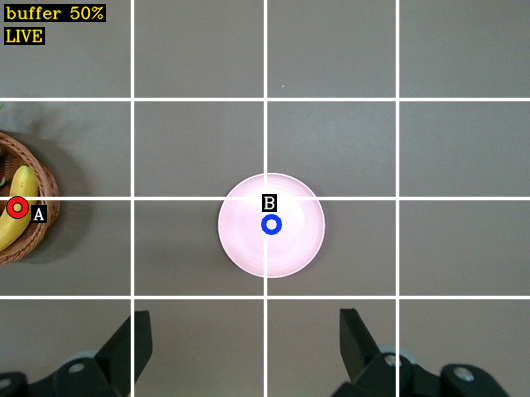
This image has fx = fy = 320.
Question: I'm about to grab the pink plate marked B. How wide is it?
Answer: 19.7cm or so.

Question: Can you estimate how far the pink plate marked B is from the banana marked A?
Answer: That's roughly 46.1cm.

